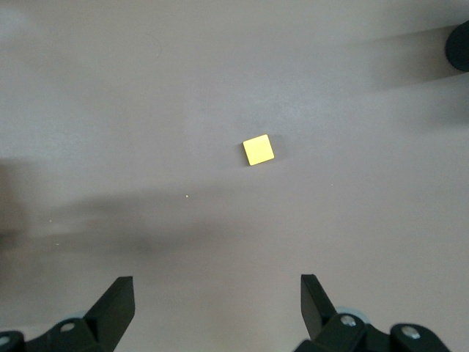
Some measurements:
Should you shift left or right to be lined up with the yellow block?
1: right 2: left
Answer: 1
How far must you still advance to be level with the yellow block?
1: 640 millimetres 2: 398 millimetres 3: 248 millimetres
Answer: 2
In the gripper's camera frame: up or down to point at the yellow block?
1: up 2: down
Answer: 1
